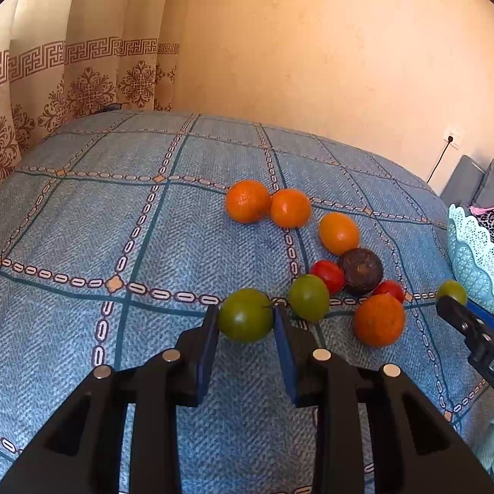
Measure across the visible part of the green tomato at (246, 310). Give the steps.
Real size ≈ 2.8 cm
Edge pixels: (246, 288), (246, 343)
Size in the image = 343 − 288 = 55 px
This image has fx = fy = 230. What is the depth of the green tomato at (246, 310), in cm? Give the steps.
Distance from the camera = focal length × real size / size in the image = 230 × 2.8 / 55 = 11.7 cm
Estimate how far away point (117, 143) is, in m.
0.251
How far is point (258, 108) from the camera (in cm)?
89.8
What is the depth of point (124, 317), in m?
0.121
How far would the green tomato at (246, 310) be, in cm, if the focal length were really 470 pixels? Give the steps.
Distance from the camera = focal length × real size / size in the image = 470 × 2.8 / 55 = 23.9 cm
